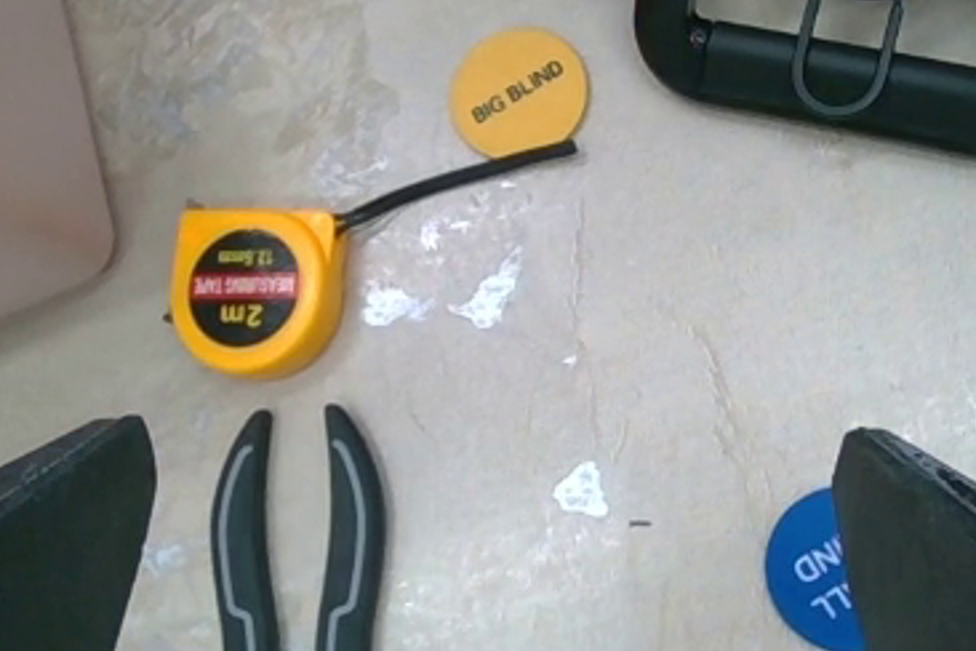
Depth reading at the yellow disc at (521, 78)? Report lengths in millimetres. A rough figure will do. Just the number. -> 397
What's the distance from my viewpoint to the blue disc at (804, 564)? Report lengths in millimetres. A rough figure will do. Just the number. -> 344
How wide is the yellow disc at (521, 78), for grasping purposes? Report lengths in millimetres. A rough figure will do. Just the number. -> 47
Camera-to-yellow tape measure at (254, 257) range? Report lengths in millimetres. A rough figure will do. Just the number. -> 384
